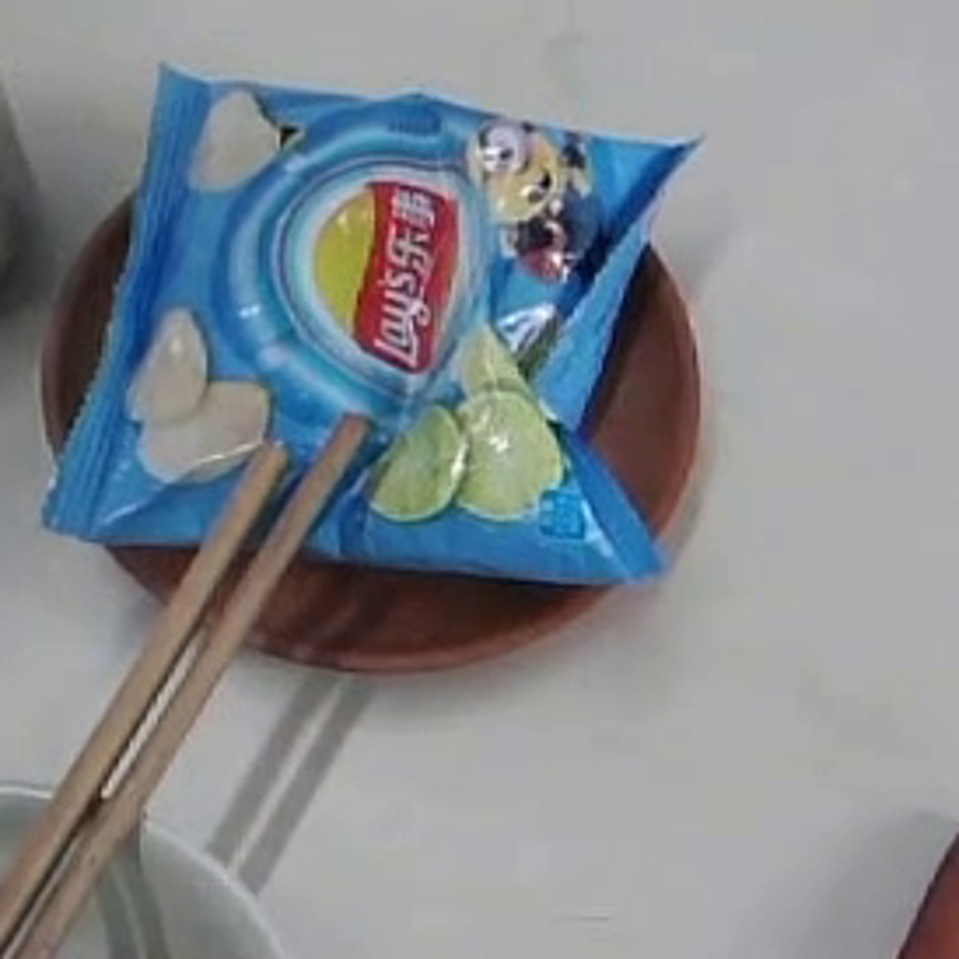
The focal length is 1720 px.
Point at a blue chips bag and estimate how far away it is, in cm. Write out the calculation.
Position in the image: (411, 264)
Endpoints: (118, 304), (606, 349)
Span in pixels = √((606 - 118)² + (349 - 304)²) = 490 px
Actual span ≈ 10.6 cm
Depth = focal length · actual span / span in pixels = 1720 · 10.6 / 490 = 37.2 cm
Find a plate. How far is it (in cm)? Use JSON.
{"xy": [365, 621], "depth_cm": 38.1}
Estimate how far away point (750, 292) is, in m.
0.436
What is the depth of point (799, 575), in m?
0.407
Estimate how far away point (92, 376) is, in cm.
38.9
